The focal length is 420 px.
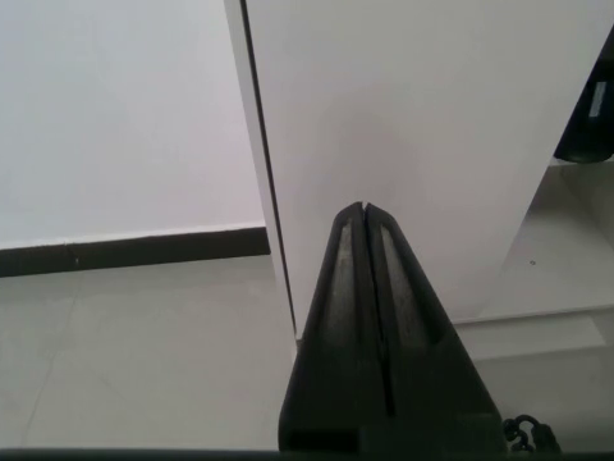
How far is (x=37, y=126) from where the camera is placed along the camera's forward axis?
0.507 meters

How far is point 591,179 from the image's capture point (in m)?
0.534

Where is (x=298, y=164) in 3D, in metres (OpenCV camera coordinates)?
(-0.005, -0.045, 0.285)

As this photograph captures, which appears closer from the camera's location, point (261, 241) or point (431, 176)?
point (431, 176)

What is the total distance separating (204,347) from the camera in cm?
58.5

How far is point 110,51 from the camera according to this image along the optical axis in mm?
453

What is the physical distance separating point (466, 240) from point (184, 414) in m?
0.411

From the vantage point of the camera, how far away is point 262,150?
0.900ft

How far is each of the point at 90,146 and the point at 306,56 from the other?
0.400 m

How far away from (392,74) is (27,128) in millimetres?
466

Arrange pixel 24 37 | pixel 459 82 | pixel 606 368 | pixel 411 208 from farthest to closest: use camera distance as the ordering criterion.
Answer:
1. pixel 606 368
2. pixel 24 37
3. pixel 411 208
4. pixel 459 82

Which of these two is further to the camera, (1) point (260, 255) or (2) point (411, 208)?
(1) point (260, 255)

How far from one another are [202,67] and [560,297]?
494 mm

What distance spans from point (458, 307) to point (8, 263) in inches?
25.35

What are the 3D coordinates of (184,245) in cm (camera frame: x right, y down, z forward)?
(-18.3, 2.2, 63.7)

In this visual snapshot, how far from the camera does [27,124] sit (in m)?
0.505

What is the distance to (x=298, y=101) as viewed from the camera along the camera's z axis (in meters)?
0.252

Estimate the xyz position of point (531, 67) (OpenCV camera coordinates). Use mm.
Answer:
(136, -99, 243)

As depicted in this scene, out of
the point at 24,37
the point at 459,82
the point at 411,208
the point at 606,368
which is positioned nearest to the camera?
the point at 459,82

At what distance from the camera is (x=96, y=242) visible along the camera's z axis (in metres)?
0.627

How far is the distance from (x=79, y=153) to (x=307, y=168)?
1.246ft

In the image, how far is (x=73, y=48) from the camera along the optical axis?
450 mm

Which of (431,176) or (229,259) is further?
(229,259)
